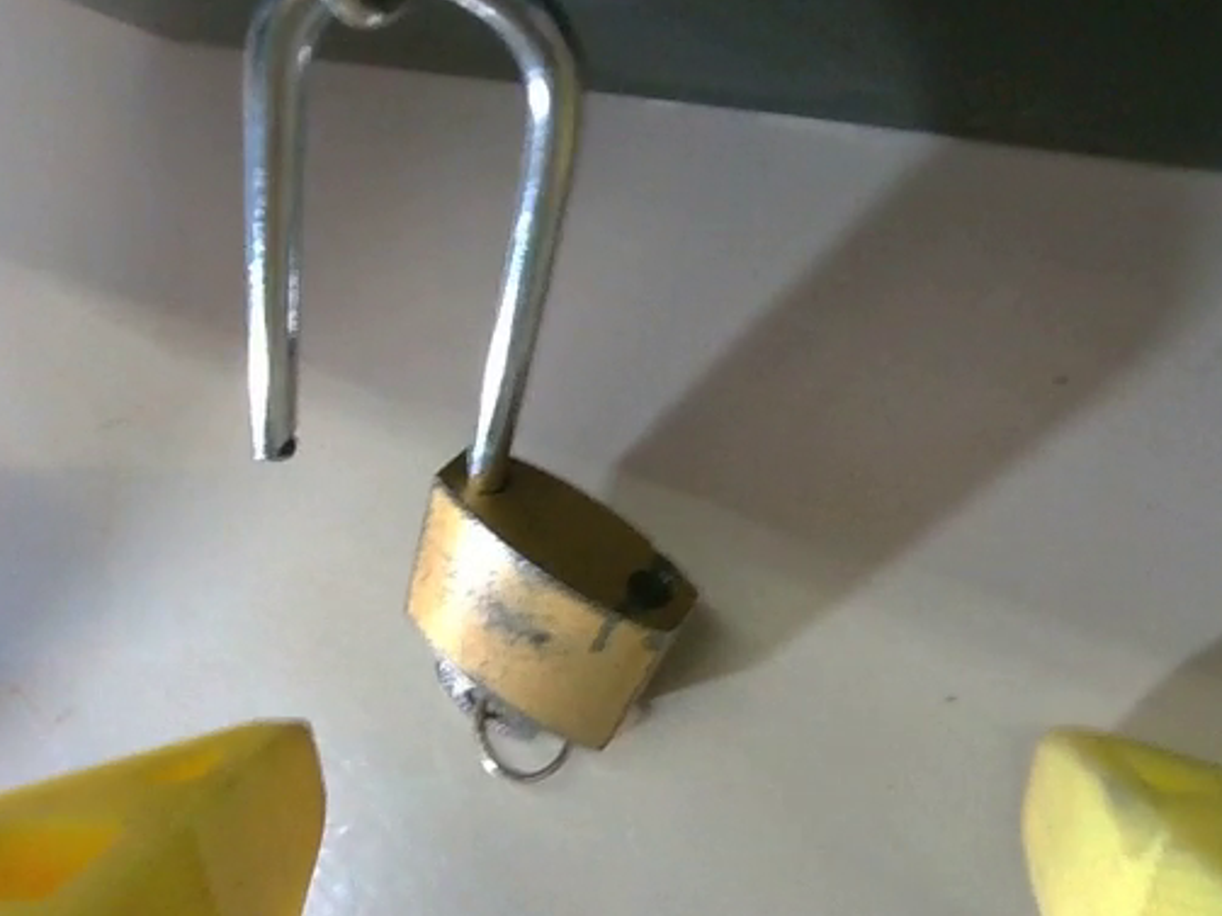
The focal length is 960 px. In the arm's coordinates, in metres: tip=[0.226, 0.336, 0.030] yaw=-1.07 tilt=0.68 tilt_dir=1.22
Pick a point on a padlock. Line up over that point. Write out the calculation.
Padlock: at (545, 615)
Spot straight below the gripper: (753, 720)
Error right in the image ≈ -0.014 m
Error up in the image ≈ 0.014 m
Image right, in the arm's axes = (cos(yaw), sin(yaw)) = (cos(-1.07), sin(-1.07)) = (0.480, -0.877)
Image up, in the arm's axes = (-sin(yaw), cos(yaw)) = (0.877, 0.480)
Move = error right × image right + error up × image up = -0.014 × (0.480, -0.877) + 0.014 × (0.877, 0.480) = (0.006, 0.019) m
New position = tip + move = (0.226, 0.336) + (0.006, 0.019) = (0.232, 0.355) m
Length of the move = √(0.006² + 0.019²) = 0.01992 m
Lined up before moving (within 0.02 m)? 0.01992 < 0.02, so yes
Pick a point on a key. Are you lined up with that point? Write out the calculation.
Key: at (506, 749)
Spot straight below the gripper: (753, 720)
Error right in the image ≈ -0.036 m
Error up in the image ≈ -0.009 m
Image right, in the arm's axes = (cos(yaw), sin(yaw)) = (cos(-1.07), sin(-1.07)) = (0.480, -0.877)
Image up, in the arm's axes = (-sin(yaw), cos(yaw)) = (0.877, 0.480)
Move = error right × image right + error up × image up = -0.036 × (0.480, -0.877) + (-0.009) × (0.877, 0.480) = (-0.025, 0.027) m
New position = tip + move = (0.226, 0.336) + (-0.025, 0.027) = (0.201, 0.363) m
Length of the move = √((-0.025)² + 0.027²) = 0.037 m
Lined up (within 0.02 m)? 0.037 ≥ 0.02, so no
